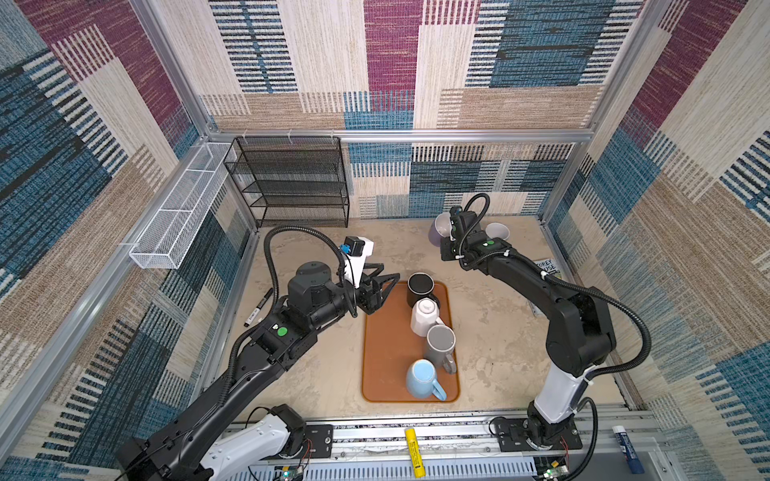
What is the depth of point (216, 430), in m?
0.423
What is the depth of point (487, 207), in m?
0.715
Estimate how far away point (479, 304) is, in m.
0.990
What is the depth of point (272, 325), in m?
0.498
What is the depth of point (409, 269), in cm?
108.6
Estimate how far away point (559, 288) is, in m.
0.530
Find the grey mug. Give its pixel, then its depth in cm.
(441, 339), 79.3 cm
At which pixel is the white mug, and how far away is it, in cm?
(425, 311), 84.8 cm
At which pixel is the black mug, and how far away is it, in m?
(420, 284), 0.922 m
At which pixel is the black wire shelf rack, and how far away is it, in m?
(274, 174), 1.106 m
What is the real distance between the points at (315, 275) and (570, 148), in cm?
99.3
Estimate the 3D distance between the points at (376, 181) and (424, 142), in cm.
22.7
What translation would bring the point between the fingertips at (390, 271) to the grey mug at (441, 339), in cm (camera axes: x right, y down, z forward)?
13.3, 18.7, 13.6
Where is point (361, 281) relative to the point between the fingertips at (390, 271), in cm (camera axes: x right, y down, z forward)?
-5.6, 1.3, -7.7
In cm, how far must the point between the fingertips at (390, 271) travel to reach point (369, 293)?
10.8
